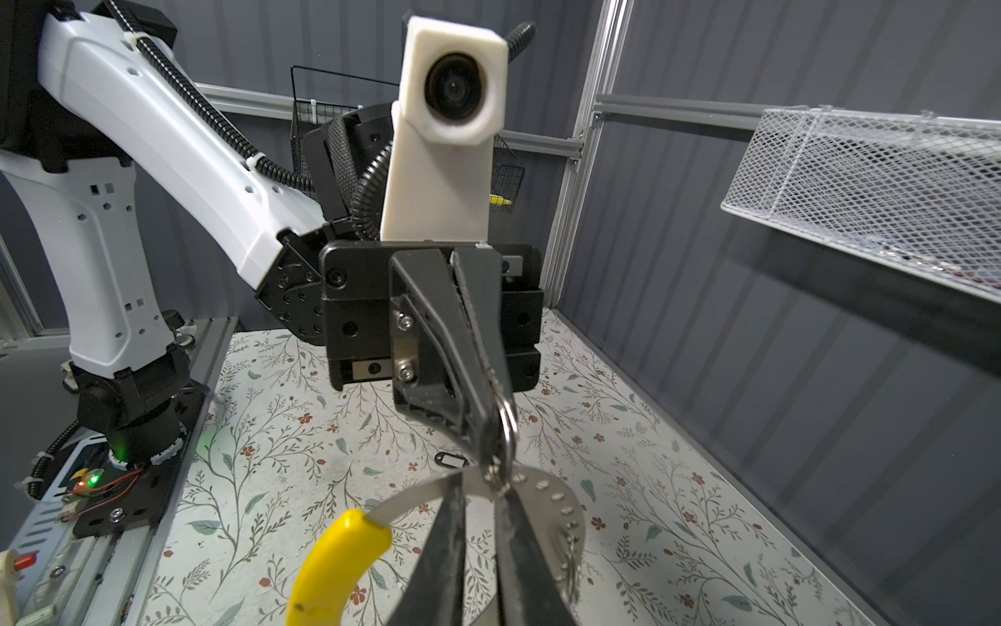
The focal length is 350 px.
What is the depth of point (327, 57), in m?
0.59
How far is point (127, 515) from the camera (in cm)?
36.9
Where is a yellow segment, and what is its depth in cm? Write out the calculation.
Pixel: (352, 542)
Opposite edges: (307, 557), (354, 587)
Apparent span = √((354 - 307)² + (587 - 557)²) = 56 px
True span ≈ 1.6 cm
Distance from the camera = focal length × true span / apparent span = 350 × 1.6 / 56 = 10.0 cm
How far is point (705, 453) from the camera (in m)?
0.57
